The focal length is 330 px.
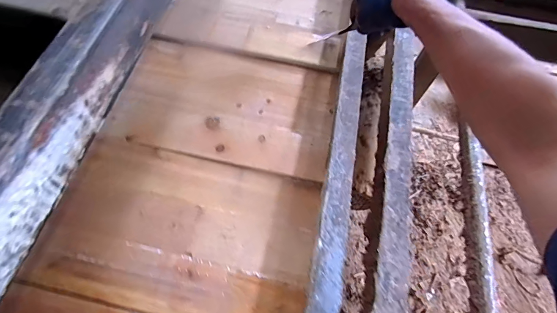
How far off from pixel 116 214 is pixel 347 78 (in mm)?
438

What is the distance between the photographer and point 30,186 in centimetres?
35.7

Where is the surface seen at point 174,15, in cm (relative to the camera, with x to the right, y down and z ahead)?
(-21.7, -29.5, 66.9)

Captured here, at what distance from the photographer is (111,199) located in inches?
19.65

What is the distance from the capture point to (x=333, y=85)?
62.6 cm

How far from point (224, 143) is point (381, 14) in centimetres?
30.5

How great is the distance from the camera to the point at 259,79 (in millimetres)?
623

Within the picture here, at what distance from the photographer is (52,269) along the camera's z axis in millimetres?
453

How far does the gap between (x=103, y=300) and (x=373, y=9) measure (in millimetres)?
533

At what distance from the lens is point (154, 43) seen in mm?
633

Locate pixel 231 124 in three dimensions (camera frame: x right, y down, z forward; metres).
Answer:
(-0.082, -0.056, 0.564)

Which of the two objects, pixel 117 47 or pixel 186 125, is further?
pixel 186 125

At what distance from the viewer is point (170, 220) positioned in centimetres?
49.0

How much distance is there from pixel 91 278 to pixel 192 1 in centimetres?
56.4

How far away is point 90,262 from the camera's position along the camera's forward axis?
461 millimetres

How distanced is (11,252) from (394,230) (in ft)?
1.487

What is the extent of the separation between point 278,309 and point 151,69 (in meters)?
0.464

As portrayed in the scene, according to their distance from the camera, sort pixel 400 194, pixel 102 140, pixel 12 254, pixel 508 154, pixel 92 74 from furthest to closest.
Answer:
1. pixel 102 140
2. pixel 400 194
3. pixel 92 74
4. pixel 12 254
5. pixel 508 154

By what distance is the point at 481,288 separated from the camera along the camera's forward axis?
509 millimetres

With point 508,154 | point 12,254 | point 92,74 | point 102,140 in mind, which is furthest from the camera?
point 102,140

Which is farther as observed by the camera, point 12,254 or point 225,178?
point 225,178

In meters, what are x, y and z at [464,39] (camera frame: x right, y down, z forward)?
(0.185, -0.117, 0.327)

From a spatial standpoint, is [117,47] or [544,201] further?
[117,47]
